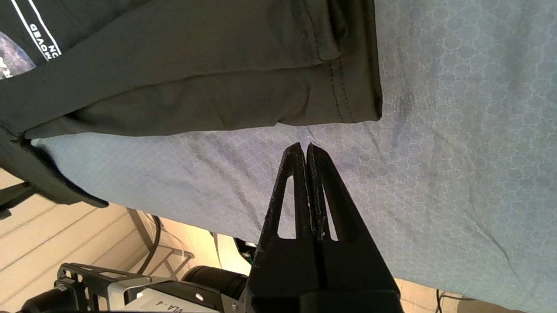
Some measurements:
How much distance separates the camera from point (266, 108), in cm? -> about 19.2 centimeters
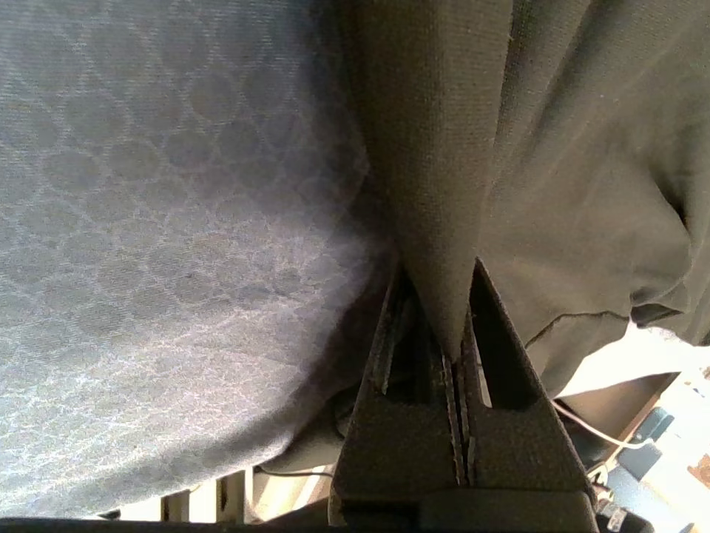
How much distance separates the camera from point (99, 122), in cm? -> about 6.8 centimeters
